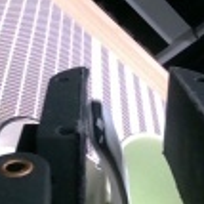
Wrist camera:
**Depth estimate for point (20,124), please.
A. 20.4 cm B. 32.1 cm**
A

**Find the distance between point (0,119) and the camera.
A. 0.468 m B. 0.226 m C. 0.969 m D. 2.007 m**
B

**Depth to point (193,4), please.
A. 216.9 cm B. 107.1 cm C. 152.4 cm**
A

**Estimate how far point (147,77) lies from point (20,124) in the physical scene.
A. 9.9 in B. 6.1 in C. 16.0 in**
A

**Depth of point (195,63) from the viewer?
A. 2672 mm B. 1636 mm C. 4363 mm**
A

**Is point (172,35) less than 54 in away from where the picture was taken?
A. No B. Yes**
A

